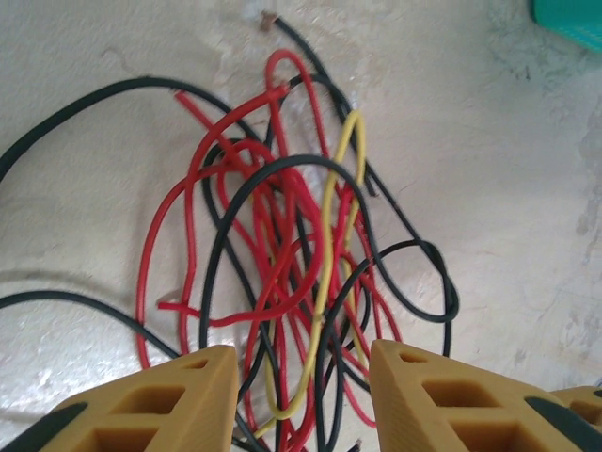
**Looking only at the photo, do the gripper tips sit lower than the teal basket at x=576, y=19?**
Yes.

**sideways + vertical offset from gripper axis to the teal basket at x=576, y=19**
Right 7.3 in and up 3.5 in.

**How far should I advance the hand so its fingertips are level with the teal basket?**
Roughly 8.4 in.

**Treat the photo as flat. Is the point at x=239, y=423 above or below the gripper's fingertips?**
Below.

